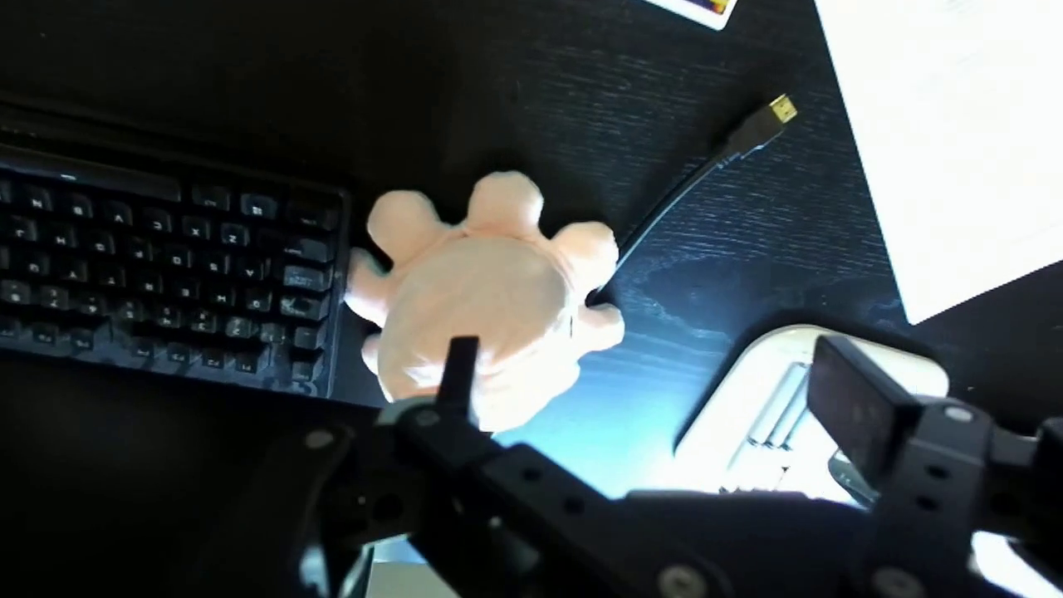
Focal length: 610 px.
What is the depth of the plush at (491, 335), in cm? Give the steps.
Physical span ≈ 12.9 cm
Edges: (468, 204), (509, 428)
Span in pixels = √((509 - 468)² + (428 - 204)²) = 228 px
Distance = focal length × physical span / span in pixels = 610 × 12.9 / 228 = 34.5 cm
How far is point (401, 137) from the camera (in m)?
0.341
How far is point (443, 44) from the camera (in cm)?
31.5
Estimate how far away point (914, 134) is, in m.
0.359
